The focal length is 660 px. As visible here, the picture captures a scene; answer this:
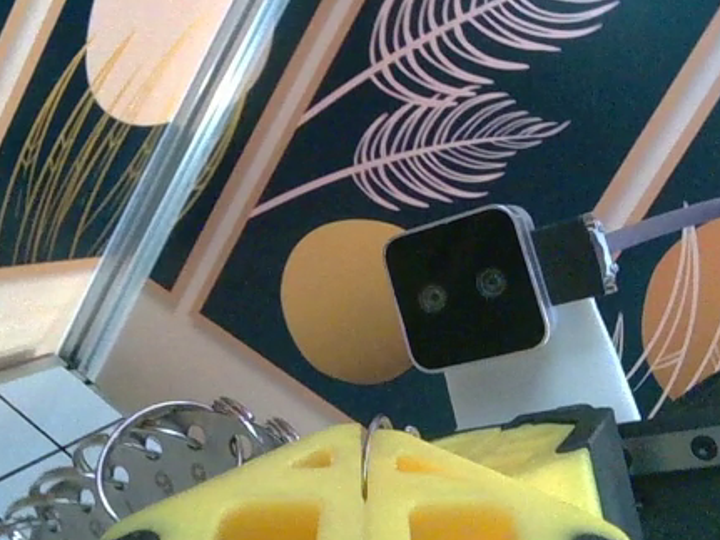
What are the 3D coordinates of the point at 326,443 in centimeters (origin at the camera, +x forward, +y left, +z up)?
(8.6, 0.4, -2.2)

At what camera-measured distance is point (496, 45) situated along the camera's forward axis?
0.644 metres

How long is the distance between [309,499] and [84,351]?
2.550 feet

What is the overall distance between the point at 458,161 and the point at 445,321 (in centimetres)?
49.5

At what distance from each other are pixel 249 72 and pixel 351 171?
0.159 m

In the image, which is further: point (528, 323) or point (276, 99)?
point (276, 99)

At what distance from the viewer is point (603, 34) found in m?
0.615

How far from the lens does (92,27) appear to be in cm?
53.0

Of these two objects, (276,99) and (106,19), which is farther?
(276,99)

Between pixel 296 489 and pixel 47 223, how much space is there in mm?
628

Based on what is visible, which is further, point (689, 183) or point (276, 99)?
point (276, 99)

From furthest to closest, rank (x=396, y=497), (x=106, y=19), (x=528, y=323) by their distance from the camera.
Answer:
(x=106, y=19), (x=528, y=323), (x=396, y=497)

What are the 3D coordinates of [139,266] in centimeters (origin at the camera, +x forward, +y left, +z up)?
(76.1, 25.5, 0.5)

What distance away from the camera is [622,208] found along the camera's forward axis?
62.9cm

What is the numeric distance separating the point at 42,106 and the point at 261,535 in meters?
0.549

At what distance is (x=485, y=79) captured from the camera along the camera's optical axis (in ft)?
2.133

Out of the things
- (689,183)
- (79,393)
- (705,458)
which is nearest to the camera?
(705,458)

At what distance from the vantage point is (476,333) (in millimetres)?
191

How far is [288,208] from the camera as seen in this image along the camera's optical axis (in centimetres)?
72.3

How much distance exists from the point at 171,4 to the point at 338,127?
8.15 inches

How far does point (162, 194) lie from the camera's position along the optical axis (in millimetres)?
730

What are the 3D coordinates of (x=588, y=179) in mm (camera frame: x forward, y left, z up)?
(635, -221, 88)

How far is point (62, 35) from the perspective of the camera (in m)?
0.507
